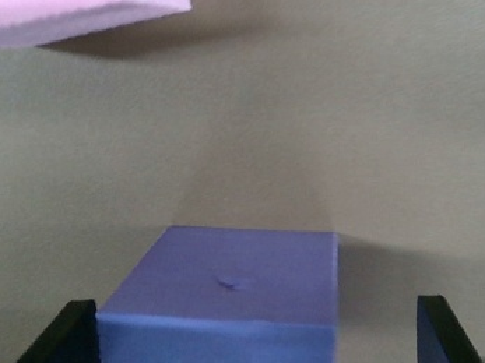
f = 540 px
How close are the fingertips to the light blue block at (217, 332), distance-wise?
3.8 centimetres

